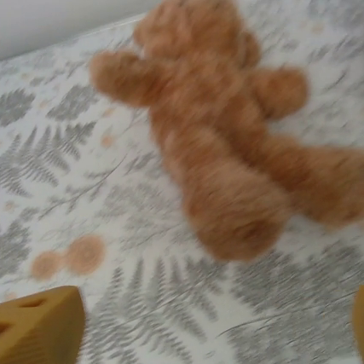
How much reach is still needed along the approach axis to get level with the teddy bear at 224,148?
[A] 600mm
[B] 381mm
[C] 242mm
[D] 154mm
D
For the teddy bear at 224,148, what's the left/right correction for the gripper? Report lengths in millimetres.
5mm right
